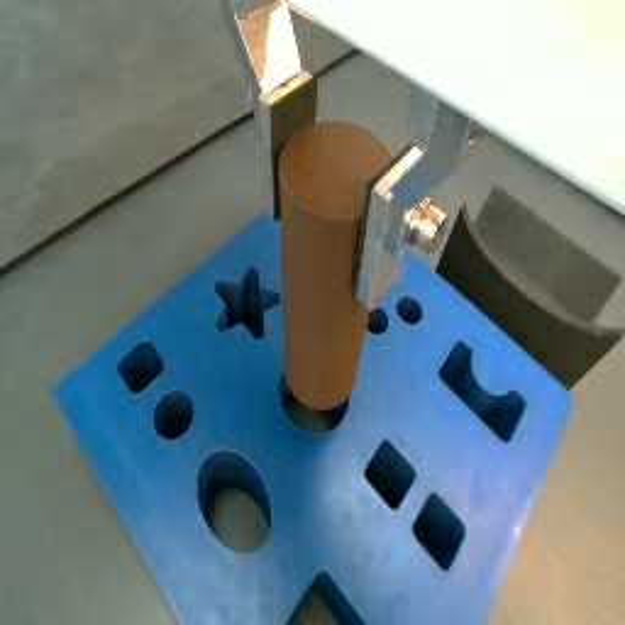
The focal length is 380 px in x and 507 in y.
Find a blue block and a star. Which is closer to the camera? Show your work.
Blue block: pixel (416, 506), depth ≈ 20.6 cm
Star: pixel (245, 303), depth ≈ 28.5 cm
Depths: 20.6 < 28.5
Answer: blue block
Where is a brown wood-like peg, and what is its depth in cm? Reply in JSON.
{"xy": [325, 169], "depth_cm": 13.2}
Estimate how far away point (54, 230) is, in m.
0.329
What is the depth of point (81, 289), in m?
0.314
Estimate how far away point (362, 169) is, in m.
0.132
